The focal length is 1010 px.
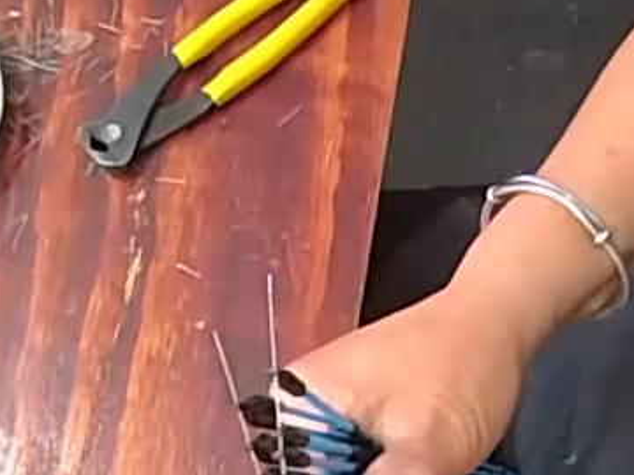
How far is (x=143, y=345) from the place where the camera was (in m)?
0.45

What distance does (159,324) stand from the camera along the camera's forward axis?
1.478 feet

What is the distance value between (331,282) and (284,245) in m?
0.03

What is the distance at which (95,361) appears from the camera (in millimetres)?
447

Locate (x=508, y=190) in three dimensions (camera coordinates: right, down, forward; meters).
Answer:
(0.068, -0.017, 0.367)

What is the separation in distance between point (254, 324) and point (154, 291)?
49 mm

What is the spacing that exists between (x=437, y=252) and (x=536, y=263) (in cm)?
31.3

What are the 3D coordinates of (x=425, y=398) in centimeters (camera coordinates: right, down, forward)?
(3.1, 4.7, 29.4)

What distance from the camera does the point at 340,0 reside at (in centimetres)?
50.5

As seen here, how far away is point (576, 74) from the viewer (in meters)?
1.33

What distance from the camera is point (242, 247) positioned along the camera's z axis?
466mm

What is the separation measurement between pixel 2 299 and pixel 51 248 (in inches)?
1.26

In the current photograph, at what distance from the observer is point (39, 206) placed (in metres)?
0.47

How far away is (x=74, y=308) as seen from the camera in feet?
1.49

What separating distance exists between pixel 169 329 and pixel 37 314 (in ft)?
0.20

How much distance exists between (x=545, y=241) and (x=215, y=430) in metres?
0.17

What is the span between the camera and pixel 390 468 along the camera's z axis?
26.7 cm

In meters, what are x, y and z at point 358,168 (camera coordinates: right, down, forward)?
(0.019, -0.032, 0.476)
